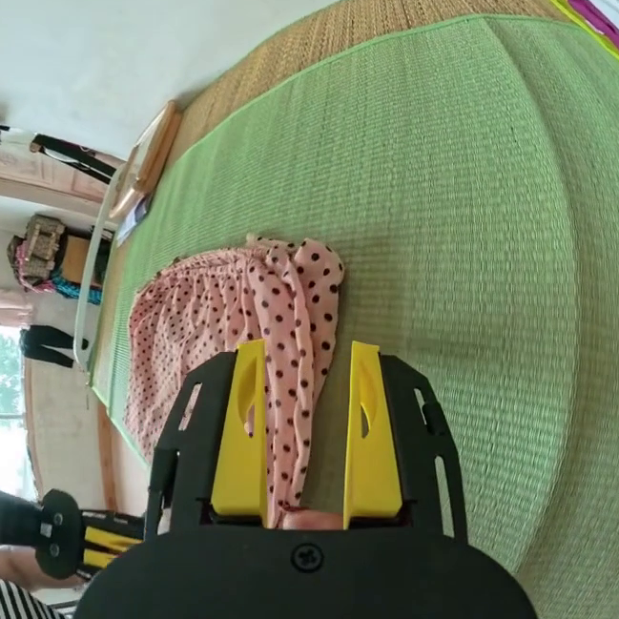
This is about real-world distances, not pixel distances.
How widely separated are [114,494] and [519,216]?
376.1 cm

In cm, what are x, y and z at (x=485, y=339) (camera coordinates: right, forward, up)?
(10.7, 14.2, -1.5)

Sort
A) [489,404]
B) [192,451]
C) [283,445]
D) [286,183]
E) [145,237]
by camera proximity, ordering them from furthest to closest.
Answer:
[145,237], [286,183], [283,445], [489,404], [192,451]

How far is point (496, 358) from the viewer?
0.14m

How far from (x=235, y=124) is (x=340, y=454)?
494 mm

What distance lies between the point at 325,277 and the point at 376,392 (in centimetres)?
12.8

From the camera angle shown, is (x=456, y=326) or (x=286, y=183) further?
(x=286, y=183)

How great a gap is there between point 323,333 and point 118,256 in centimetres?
87.0

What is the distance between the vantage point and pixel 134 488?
1784 mm

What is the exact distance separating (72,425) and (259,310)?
10.331ft

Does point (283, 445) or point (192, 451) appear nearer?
point (192, 451)

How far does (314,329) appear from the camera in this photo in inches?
7.94

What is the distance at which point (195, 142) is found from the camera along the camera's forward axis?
1.626 feet

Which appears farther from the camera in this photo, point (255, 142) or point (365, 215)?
point (255, 142)

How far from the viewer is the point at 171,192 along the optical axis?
518mm

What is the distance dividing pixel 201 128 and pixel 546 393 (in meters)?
0.69

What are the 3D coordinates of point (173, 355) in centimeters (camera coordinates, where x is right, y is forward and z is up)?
(-20.8, 37.6, -6.4)

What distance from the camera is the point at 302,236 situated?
0.815 ft

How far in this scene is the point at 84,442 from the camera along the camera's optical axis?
6.554 ft

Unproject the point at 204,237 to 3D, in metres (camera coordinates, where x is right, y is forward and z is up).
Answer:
(-0.150, 0.371, 0.108)

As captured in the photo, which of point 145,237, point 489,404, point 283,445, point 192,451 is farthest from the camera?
point 145,237

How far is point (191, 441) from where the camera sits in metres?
0.07

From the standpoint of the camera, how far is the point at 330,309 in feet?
0.66
